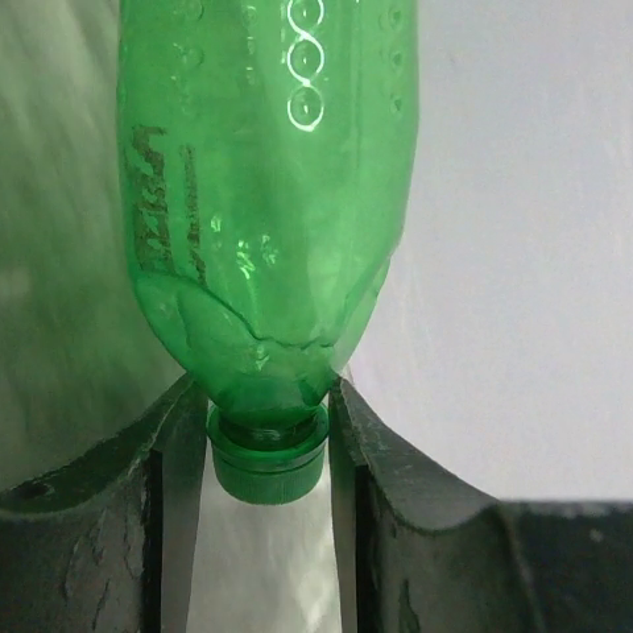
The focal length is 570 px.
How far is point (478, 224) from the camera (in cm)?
20.3
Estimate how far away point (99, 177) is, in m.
0.138
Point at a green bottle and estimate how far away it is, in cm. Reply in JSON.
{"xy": [269, 85], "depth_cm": 8.7}
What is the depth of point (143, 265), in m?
0.104
